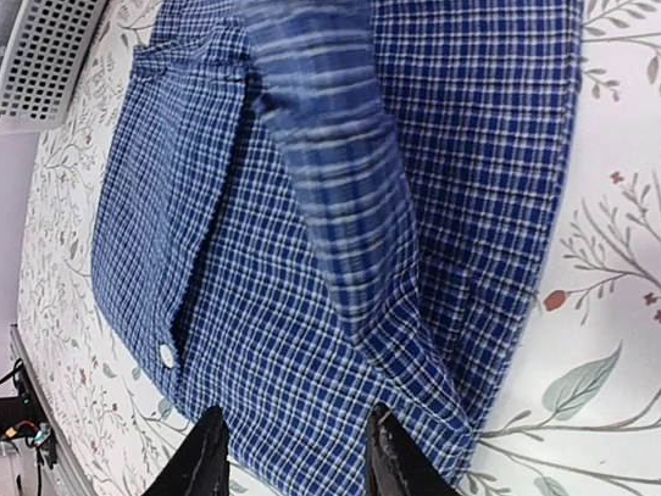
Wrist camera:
**Question:** Relative to the gripper, where exactly is the dark blue checked shirt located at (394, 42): left/right, above/below, ahead/behind? (in millimeters) Number only. Positive means right and up and forward.
**Answer:** 40, 83, 100

**Question:** Estimate how much forward motion is left before the fingertips draw even with the white button. (in millimeters) Number only.
**Answer:** 93

**Question:** What's the horizontal offset of the white button from the tool tip in this view? (in millimeters) Number only. Use signs: + is right.
**Answer:** -67

